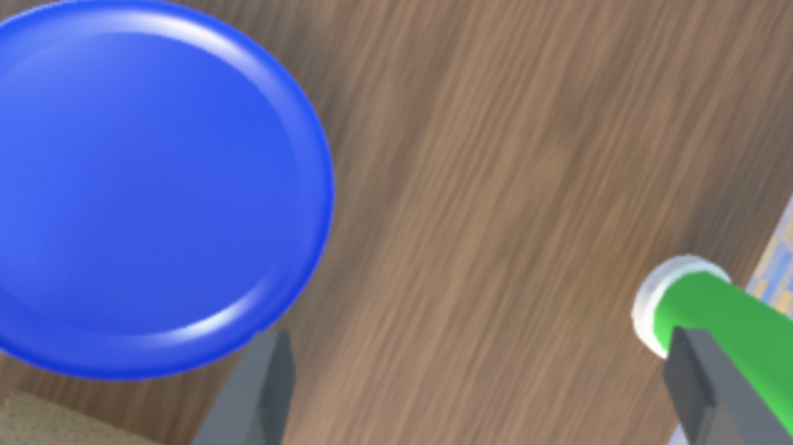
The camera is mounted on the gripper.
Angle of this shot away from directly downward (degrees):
24
